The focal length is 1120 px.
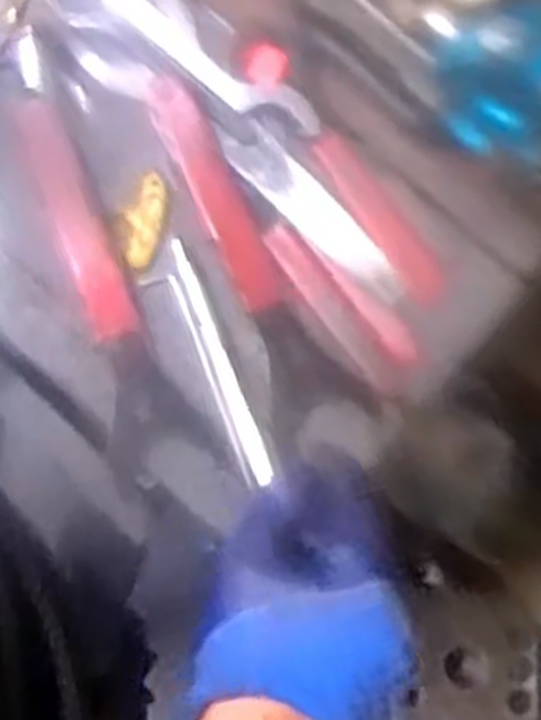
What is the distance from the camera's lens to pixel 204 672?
468 mm

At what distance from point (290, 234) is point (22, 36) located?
0.688ft

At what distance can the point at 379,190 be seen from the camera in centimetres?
67.4

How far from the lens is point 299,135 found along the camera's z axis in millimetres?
664

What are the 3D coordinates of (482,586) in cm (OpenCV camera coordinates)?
(23.3, 24.8, 130.3)

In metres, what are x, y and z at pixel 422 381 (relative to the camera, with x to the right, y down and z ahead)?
(0.089, 0.011, 0.677)

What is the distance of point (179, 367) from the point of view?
66.6cm

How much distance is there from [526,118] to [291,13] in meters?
0.150

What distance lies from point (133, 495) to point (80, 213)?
0.173 metres

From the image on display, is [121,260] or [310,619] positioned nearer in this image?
[310,619]

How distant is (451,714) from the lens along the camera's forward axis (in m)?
1.282

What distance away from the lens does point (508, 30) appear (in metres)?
0.626

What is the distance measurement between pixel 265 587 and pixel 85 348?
236 mm

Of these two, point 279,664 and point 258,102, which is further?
point 258,102

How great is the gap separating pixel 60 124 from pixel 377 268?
8.37 inches

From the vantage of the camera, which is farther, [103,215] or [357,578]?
[103,215]

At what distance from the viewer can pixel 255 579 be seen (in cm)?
48.2

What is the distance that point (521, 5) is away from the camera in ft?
2.041

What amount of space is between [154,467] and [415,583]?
0.716 meters

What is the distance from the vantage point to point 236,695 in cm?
46.6

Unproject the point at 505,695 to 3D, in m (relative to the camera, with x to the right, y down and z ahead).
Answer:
(0.249, 0.356, 1.272)
